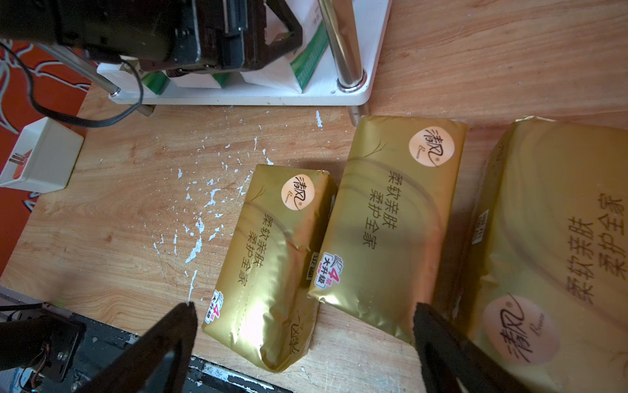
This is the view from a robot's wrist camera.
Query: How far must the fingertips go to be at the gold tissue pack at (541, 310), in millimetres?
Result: 129 millimetres from the fingertips.
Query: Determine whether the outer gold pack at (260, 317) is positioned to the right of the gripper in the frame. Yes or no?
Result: No
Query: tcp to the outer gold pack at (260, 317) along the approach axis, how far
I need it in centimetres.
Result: About 5.0 centimetres along the axis.
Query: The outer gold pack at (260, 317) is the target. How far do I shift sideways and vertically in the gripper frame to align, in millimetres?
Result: It's 38 millimetres left and 71 millimetres down.
